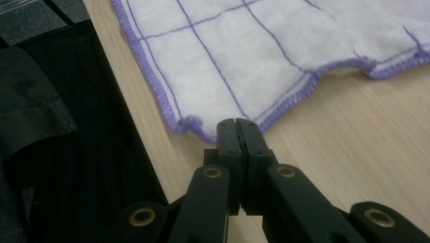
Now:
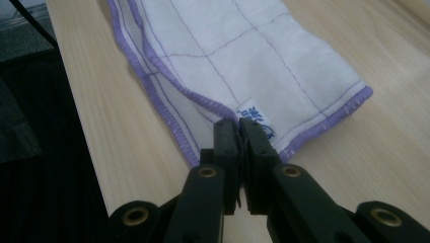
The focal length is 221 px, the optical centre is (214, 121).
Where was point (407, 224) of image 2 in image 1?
on the gripper
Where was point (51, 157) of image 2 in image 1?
[87, 132]
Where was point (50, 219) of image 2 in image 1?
[93, 190]
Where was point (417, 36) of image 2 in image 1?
out of view
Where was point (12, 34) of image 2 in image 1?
[24, 14]
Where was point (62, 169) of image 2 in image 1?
[98, 144]
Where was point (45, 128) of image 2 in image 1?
[77, 104]
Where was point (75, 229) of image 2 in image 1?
[117, 199]
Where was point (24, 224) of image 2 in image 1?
[72, 194]
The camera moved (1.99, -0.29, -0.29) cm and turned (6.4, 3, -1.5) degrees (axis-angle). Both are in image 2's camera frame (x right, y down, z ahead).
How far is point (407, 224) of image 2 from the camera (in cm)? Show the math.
In image 1: it moves with the camera, so can't triangulate
Depth ≈ 5.1 cm
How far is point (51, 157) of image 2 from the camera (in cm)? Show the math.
In image 1: (87, 132)
Lens distortion: small
Corrected for the turn = (87, 132) rotated by (-6.4, -3, 1.5) degrees = (69, 154)
Parallax in x = 69 - 51 = 18 px
Pixels from centre = 69 - 214 = -145 px
Depth = (focal length × move right - pixels from centre × move ahead) / parallax = (221 × 1.99 - (-145) × (-0.29)) / 18 = (439.79 - 42.05) / 18 = 397.74 / 18 = 22.1 cm
